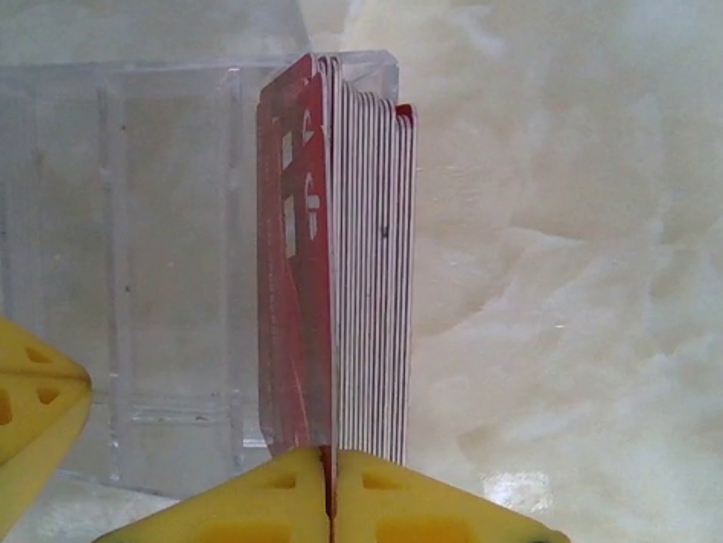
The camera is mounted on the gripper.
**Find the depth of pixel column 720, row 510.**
7.7 inches

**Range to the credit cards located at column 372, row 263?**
4.1 inches

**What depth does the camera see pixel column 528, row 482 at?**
7.8 inches

